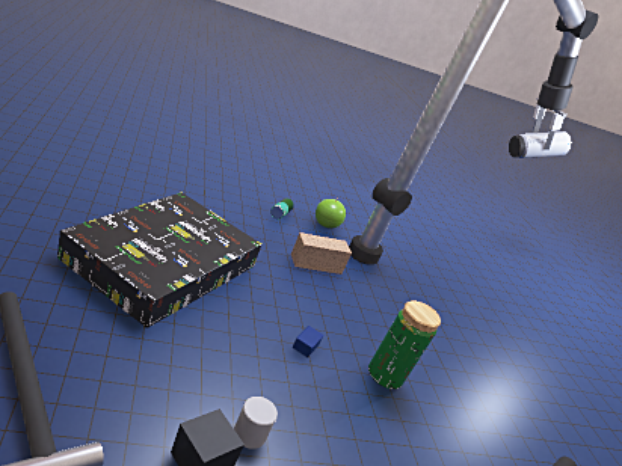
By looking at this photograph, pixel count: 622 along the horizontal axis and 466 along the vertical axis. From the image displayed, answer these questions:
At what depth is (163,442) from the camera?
2.000ft

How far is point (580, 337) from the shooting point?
4.062ft

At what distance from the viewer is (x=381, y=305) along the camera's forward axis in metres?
1.049

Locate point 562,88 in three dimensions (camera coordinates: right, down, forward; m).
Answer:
(0.595, -0.343, 1.304)

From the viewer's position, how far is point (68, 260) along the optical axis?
31.76 inches

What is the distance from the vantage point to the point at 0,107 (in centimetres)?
119.2

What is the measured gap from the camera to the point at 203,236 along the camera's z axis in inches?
36.52

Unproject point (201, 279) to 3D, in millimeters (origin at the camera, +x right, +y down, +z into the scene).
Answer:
(-180, 77, 833)

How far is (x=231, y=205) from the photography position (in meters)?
1.183

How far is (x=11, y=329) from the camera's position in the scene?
63.8cm

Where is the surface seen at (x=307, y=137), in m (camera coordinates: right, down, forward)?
(-0.017, -0.320, 1.778)

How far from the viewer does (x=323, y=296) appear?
1003 millimetres
